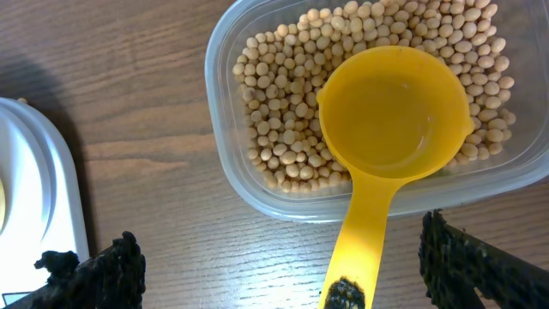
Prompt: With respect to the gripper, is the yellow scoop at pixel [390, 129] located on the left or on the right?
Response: right

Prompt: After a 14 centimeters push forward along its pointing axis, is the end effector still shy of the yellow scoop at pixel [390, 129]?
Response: No.

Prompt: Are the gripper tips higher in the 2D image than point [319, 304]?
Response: Yes.

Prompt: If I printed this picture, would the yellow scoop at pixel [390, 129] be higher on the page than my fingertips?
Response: Yes.

